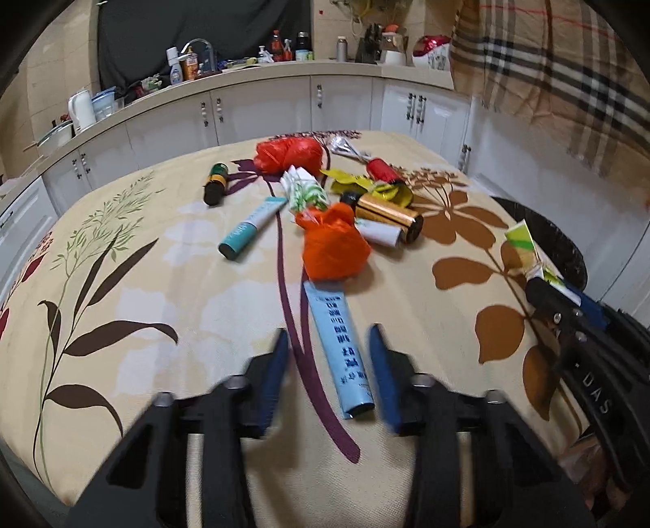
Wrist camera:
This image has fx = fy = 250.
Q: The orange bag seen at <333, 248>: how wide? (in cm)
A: ~3.6 centimetres
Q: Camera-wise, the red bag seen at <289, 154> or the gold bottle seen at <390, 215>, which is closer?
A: The gold bottle
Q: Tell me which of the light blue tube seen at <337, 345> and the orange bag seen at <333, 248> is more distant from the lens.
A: The orange bag
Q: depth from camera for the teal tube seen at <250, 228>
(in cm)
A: ~18.6 centimetres
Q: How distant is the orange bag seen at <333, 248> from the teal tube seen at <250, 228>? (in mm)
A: ~82 millimetres
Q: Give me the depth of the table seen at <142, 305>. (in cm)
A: ~14.4 centimetres
